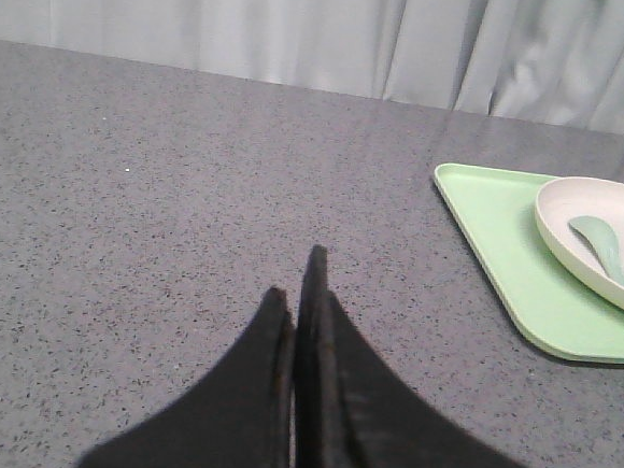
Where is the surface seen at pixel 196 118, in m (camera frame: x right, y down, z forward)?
(-0.127, -0.127, 0.575)

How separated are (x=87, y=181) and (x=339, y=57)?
396mm

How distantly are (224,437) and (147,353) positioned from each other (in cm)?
26.4

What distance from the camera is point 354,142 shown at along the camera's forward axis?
60.5 cm

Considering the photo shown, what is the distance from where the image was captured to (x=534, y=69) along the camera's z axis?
0.74 meters

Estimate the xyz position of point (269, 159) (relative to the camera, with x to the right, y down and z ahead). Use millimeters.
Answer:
(-43, -75, 532)

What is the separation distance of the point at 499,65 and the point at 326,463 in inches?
29.84

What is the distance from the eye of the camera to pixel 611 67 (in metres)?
0.75

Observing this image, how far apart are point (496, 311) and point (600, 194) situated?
0.25 metres

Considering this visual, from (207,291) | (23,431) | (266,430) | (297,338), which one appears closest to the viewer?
(266,430)

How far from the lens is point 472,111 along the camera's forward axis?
0.77 metres

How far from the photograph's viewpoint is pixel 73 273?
1.150 ft

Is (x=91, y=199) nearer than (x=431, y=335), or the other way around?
(x=431, y=335)

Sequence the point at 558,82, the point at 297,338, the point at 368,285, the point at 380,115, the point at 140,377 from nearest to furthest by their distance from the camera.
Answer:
the point at 297,338 → the point at 140,377 → the point at 368,285 → the point at 380,115 → the point at 558,82

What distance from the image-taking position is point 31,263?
350mm

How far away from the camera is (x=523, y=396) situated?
0.34m

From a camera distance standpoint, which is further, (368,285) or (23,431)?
(368,285)

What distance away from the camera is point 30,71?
0.59 metres

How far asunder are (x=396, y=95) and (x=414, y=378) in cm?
50.0

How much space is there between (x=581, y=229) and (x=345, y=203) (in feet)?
0.72

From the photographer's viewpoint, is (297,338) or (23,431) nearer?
(297,338)

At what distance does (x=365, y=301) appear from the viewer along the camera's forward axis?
0.38 meters

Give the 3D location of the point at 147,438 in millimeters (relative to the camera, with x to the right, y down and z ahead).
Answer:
(-20, 24, 65)
